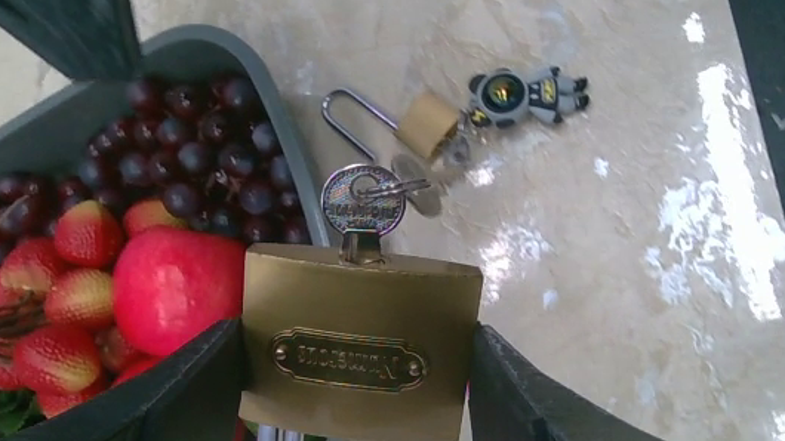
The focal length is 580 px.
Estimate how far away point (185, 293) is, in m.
0.28
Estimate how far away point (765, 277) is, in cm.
25.7
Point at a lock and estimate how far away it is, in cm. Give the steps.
Pixel: (359, 332)
Opposite edges: (343, 438), (377, 167)
Span in pixels = √((377 - 343)² + (438 - 167)²) = 273 px
Physical span ≈ 6.5 cm
Depth = focal length × physical span / span in pixels = 580 × 6.5 / 273 = 13.8 cm
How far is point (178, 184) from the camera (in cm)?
30.8
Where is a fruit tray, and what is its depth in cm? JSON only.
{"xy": [43, 141], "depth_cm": 36.5}
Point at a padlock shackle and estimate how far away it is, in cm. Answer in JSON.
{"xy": [359, 99], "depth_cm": 33.3}
